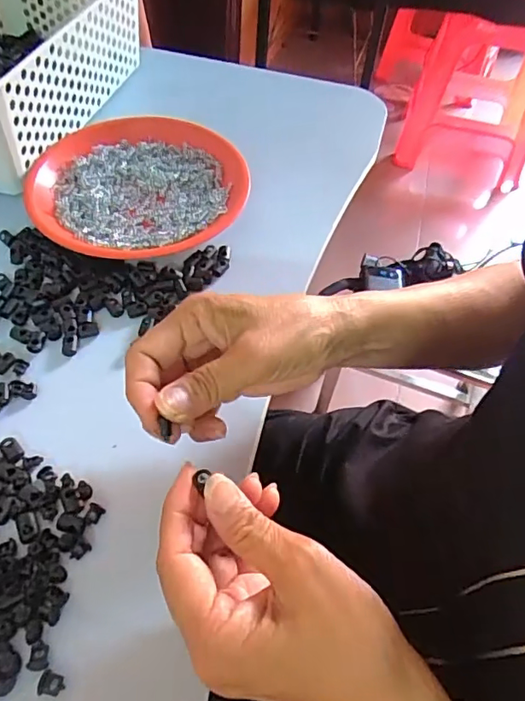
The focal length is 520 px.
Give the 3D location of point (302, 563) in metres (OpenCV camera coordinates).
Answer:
(0.017, 0.090, 0.232)

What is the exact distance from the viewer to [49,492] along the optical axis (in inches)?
12.27

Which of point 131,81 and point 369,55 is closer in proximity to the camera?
point 131,81

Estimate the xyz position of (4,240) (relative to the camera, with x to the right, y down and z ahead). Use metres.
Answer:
(-0.222, -0.095, 0.431)

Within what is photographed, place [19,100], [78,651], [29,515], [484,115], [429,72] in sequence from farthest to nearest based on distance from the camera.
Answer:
1. [484,115]
2. [429,72]
3. [19,100]
4. [29,515]
5. [78,651]

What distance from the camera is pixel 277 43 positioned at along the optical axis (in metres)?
1.846

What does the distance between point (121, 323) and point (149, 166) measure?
0.180 meters

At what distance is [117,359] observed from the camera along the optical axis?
375 millimetres

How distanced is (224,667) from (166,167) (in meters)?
0.411

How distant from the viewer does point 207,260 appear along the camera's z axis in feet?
1.404

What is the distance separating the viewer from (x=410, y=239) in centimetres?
154.1

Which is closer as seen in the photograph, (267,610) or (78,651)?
(267,610)

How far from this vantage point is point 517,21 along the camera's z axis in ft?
3.964

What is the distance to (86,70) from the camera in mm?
483

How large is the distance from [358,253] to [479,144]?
0.508 metres

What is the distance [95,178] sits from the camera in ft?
1.534

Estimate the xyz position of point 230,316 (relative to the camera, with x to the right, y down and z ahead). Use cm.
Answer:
(-1.8, -2.0, 28.4)

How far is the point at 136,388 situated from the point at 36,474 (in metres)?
0.103

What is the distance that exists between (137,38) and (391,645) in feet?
2.014

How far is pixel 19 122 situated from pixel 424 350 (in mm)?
376

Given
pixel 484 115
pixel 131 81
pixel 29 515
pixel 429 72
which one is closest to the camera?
pixel 29 515

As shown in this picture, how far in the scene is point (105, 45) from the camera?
0.504 metres

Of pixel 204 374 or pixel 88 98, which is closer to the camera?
pixel 204 374
